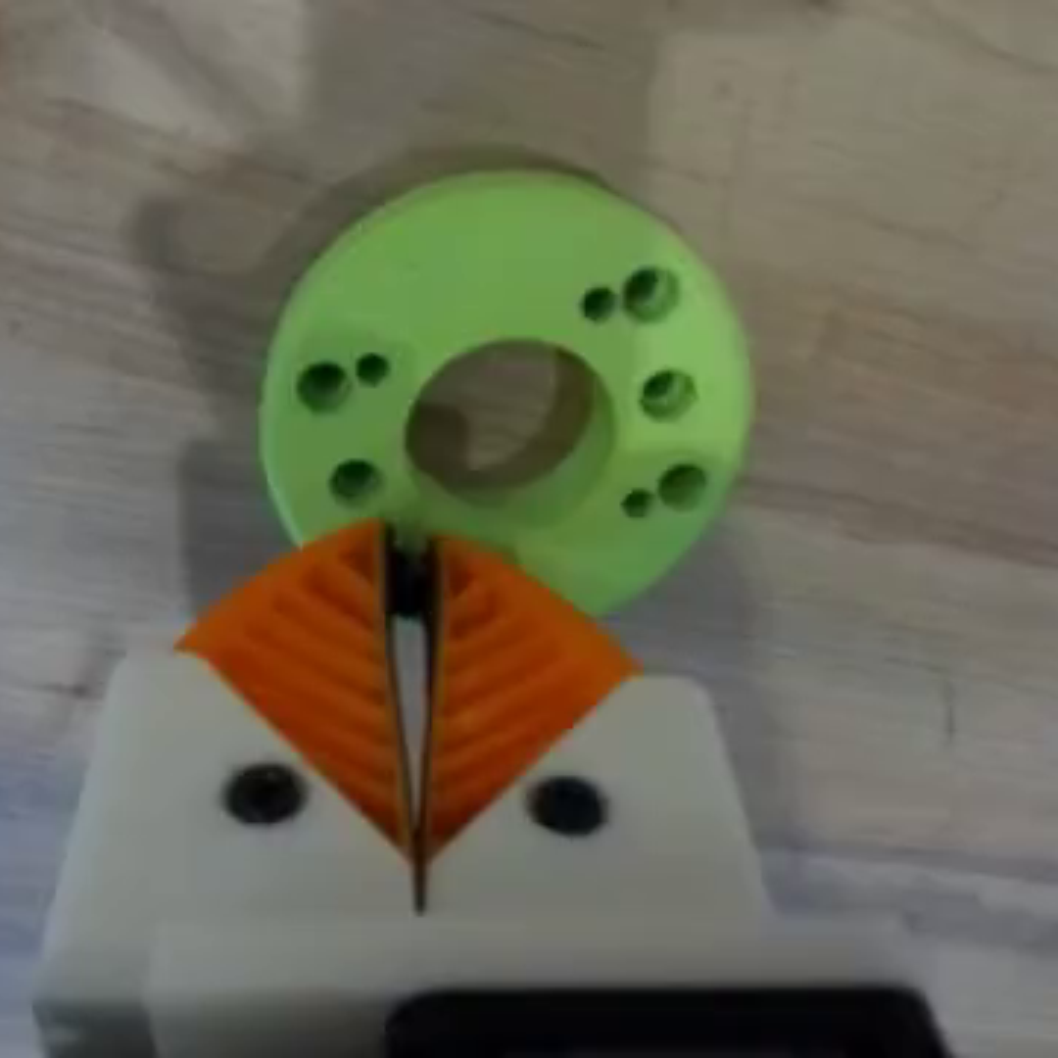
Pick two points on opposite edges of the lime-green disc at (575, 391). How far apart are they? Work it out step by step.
Real size ≈ 9.0 cm
Edge pixels: (281, 320), (746, 433)
Size in the image = √((746 - 281)² + (433 - 320)²) = 479 px
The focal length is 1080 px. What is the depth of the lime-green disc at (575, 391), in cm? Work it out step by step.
Distance = focal length × real size / size in the image = 1080 × 9.0 / 479 = 20.3 cm
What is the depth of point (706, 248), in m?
0.204
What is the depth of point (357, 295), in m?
0.191
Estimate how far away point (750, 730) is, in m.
0.255
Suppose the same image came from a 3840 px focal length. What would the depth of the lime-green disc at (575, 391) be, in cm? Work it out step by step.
Distance = focal length × real size / size in the image = 3840 × 9.0 / 479 = 72.2 cm
